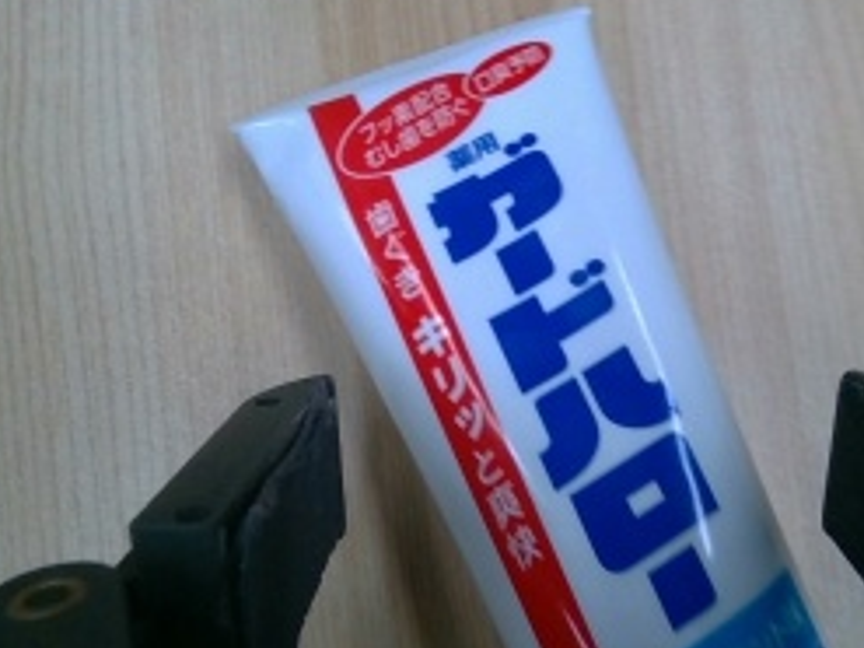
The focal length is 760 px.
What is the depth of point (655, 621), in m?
0.102
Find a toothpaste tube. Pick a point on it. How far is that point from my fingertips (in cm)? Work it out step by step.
Where the fingertips would meet: at (580, 411), depth ≈ 11.2 cm
Toothpaste tube: at (550, 404), depth ≈ 10.2 cm
Forward = object depth − fingertip depth = 10.2 − 11.2 = -1.0 cm
Right of the fingertips ≈ -0.5 cm
Down from the fingertips ≈ -0.2 cm
Straight-line distance = √(forward² + right² + down²) = √((-1.0)² + (-0.5)² + (-0.2)²) = 1.1 cm
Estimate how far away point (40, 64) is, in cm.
12.7
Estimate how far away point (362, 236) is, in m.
0.103
